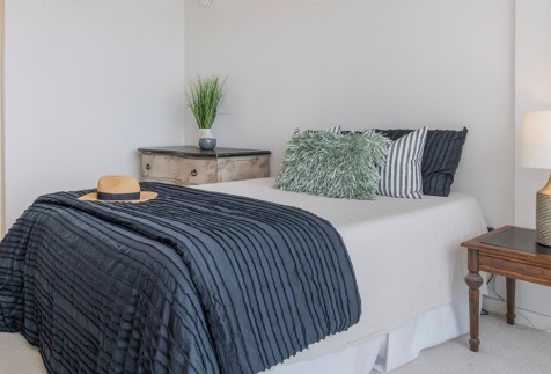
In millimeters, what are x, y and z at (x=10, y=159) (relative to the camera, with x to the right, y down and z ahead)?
(-2254, -236, 3994)

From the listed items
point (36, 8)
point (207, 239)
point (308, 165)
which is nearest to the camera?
point (207, 239)

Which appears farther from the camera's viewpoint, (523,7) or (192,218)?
(523,7)

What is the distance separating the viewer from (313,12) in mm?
3795

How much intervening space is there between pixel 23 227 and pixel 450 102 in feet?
8.42

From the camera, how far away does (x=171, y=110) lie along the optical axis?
16.9 ft

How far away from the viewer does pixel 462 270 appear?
107 inches

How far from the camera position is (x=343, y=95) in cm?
366

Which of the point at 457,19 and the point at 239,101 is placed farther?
the point at 239,101

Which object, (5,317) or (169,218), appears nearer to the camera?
(169,218)

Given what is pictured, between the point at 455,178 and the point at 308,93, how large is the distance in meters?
1.36

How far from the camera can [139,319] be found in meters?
1.59

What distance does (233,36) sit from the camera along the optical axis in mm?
4555

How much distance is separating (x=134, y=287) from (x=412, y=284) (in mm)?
1310

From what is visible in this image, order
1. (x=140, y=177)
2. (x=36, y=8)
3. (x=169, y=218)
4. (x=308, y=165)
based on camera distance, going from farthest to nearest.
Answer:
(x=140, y=177), (x=36, y=8), (x=308, y=165), (x=169, y=218)

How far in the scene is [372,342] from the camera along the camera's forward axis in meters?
2.20

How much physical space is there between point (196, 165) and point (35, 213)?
1778 mm

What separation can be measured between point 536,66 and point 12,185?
3.93m

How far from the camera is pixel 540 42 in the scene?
2656 millimetres

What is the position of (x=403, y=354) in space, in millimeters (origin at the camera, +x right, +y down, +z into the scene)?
(578, 759, 2401)

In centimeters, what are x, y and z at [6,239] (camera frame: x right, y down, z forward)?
(-141, 27, 249)

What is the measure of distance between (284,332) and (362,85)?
2278 millimetres

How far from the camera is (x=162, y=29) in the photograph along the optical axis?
16.3 ft
